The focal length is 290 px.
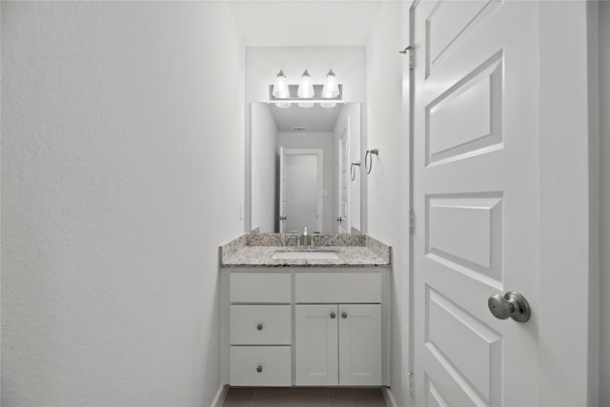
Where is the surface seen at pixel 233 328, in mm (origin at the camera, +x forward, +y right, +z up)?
(1730, -423, -733)

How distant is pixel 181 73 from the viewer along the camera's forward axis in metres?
1.15

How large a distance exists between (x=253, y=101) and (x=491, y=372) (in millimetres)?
2207

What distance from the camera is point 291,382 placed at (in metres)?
1.72

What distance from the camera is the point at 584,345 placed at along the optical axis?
521mm

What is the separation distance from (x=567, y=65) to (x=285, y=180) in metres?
1.96

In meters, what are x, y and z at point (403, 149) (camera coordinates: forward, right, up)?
(1.39, 0.46, 0.26)

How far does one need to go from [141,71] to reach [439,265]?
115 cm

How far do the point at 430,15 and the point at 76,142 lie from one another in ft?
4.07

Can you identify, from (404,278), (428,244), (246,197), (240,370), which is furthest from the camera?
(246,197)

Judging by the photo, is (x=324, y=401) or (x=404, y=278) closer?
(x=404, y=278)

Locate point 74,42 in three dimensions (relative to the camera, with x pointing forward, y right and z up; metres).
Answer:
(0.62, -0.49, 0.34)

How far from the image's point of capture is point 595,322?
1.68 ft

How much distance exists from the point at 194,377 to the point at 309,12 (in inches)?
86.6

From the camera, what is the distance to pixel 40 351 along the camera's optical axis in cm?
55

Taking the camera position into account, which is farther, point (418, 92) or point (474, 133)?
point (418, 92)

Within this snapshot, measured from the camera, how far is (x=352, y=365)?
1732 mm

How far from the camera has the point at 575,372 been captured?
1.76 ft

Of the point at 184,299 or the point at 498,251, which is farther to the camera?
the point at 184,299

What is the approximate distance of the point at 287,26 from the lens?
6.87 ft

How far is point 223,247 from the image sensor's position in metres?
1.74

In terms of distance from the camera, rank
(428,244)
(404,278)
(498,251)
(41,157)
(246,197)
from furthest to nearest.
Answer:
1. (246,197)
2. (404,278)
3. (428,244)
4. (498,251)
5. (41,157)

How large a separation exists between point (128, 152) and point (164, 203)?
26 cm
